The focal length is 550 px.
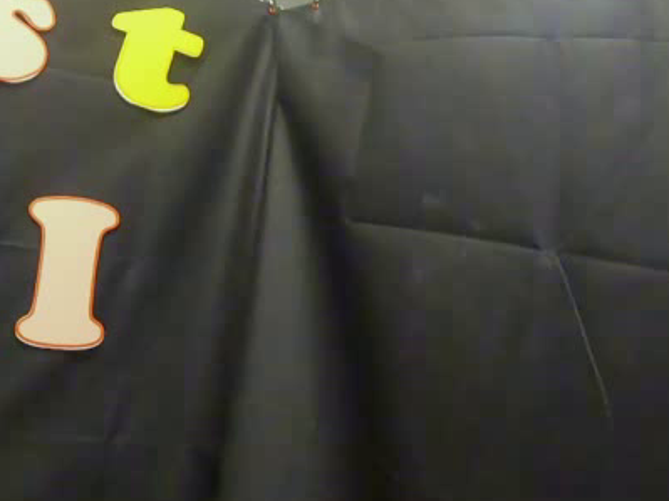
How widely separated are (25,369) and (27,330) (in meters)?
0.08

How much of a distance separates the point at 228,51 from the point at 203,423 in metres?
0.95

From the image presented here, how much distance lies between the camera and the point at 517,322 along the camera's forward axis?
72.0cm

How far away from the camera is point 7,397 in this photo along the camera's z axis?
77.3cm

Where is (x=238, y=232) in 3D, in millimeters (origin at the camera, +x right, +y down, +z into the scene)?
(-195, -43, 1099)

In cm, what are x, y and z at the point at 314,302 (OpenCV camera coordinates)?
(-3.6, 10.3, 95.7)

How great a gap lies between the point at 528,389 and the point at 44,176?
0.88 m

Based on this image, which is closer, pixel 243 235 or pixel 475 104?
pixel 475 104

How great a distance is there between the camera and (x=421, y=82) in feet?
3.08

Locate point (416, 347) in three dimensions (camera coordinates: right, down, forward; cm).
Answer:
(12.7, 15.5, 79.0)

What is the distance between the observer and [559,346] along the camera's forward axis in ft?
2.22

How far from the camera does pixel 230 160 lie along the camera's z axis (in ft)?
3.69

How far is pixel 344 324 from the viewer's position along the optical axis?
35.50 inches

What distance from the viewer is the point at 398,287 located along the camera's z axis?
839 millimetres

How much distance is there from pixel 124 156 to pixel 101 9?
1.281 ft

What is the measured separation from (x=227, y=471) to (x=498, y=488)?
0.50m

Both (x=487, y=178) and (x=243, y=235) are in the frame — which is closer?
(x=487, y=178)

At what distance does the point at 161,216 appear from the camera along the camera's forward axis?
1020 millimetres

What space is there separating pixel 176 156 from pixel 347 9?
55.8cm

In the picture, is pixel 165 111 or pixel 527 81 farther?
pixel 165 111

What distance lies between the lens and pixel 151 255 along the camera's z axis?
99.8 cm
